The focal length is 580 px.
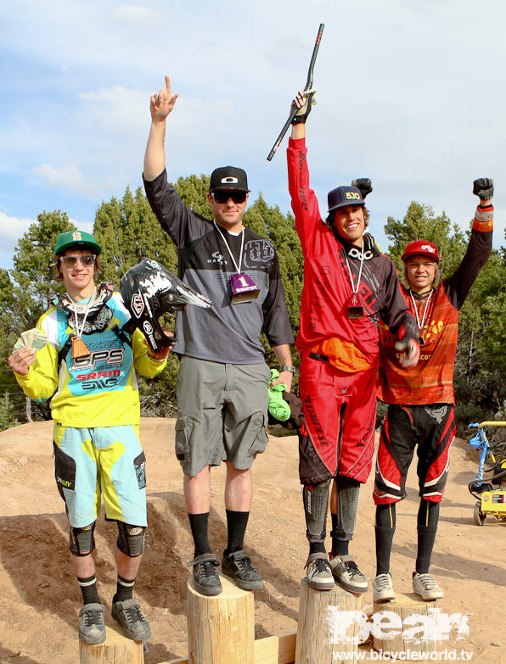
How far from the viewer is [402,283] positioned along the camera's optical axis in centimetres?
403

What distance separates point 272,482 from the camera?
10984 millimetres

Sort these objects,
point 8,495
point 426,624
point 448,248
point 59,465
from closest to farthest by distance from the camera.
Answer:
1. point 59,465
2. point 426,624
3. point 8,495
4. point 448,248

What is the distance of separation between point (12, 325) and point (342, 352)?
22.2m

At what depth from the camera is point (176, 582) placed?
4996 mm

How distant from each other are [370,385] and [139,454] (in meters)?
1.41

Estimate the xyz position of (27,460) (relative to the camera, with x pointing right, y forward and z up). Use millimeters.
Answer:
(-4190, 10741, -2382)

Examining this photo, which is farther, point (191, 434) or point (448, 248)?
point (448, 248)

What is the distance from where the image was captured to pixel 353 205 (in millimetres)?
3495

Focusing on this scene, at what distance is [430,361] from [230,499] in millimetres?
1556

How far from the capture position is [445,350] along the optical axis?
12.3 feet

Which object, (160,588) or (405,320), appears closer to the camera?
(405,320)

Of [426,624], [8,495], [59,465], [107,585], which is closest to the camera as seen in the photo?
[59,465]

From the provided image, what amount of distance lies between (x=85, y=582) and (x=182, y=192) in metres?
20.0

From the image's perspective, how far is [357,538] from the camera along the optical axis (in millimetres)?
6429

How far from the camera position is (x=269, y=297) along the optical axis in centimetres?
358

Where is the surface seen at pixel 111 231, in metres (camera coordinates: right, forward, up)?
(-5.17, 21.16, 3.67)

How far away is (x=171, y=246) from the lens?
68.6ft

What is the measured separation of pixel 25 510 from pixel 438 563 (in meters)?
4.55

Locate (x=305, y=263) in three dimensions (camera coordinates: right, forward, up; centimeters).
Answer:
(33, 365, 43)

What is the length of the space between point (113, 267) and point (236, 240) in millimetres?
17384

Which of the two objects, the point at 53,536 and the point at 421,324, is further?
the point at 53,536

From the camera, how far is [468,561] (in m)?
6.15
